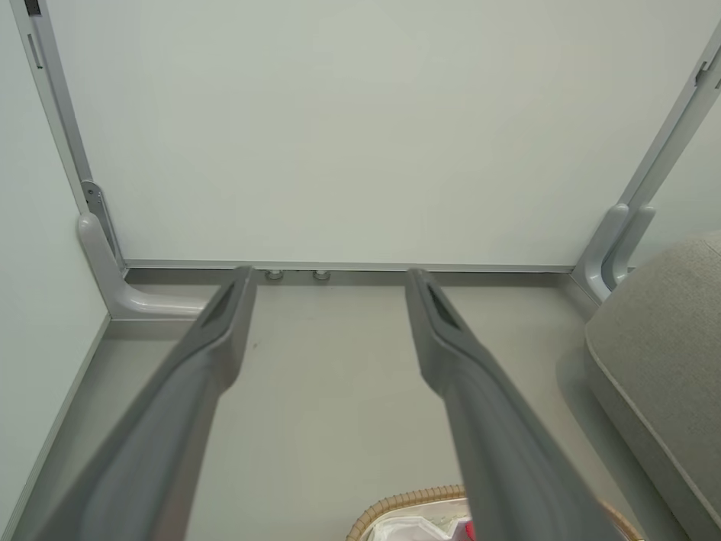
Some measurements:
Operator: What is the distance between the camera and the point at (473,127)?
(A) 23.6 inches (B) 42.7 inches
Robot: (A)
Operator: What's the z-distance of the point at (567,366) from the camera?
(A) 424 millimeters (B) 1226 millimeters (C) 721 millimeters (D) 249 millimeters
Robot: (C)
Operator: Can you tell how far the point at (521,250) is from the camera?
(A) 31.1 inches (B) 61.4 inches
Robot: (A)
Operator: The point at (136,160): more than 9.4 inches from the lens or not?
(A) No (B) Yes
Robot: (B)
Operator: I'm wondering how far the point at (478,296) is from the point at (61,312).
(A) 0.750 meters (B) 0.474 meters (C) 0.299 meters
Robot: (A)
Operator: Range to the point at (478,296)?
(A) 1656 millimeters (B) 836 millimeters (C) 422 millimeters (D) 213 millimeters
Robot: (B)
